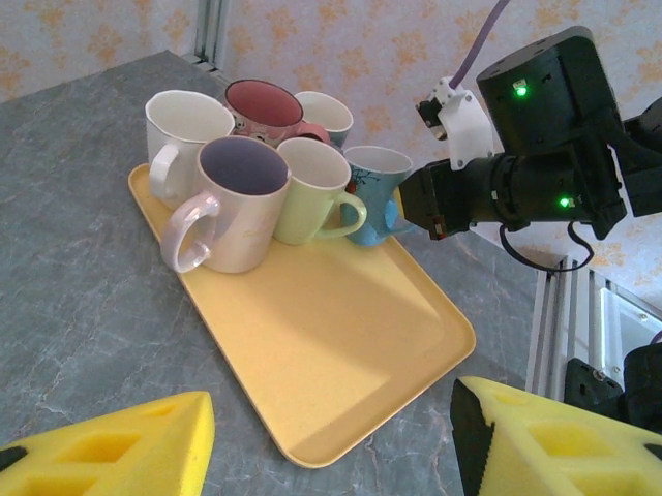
If you packed items into a bag while scanning the picture left to right, would the dark pink mug near [267, 113] go in after the blue mug near [380, 169]?
no
If I poke the right side of the smaller white mug near [184, 119], as seen in the image, does it move closer to the blue mug near [380, 169]?
no
